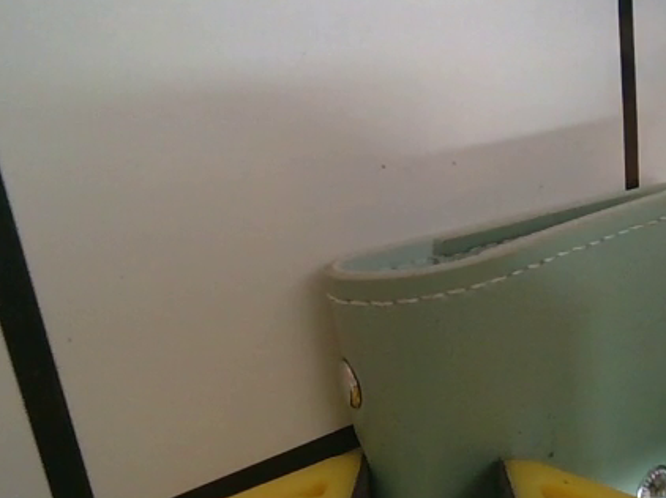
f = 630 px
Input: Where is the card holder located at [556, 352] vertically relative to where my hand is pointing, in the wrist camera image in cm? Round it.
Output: 2 centimetres up
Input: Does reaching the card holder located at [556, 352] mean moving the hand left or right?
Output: right
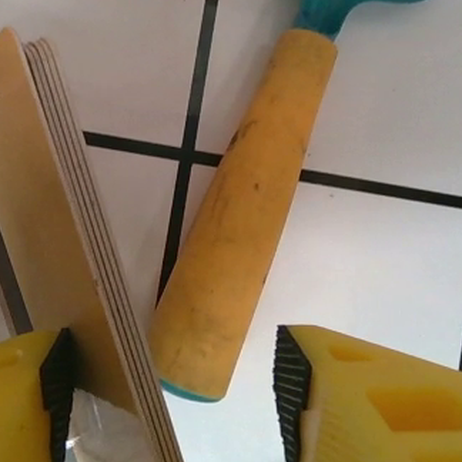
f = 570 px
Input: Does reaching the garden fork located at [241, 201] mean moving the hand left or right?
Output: right
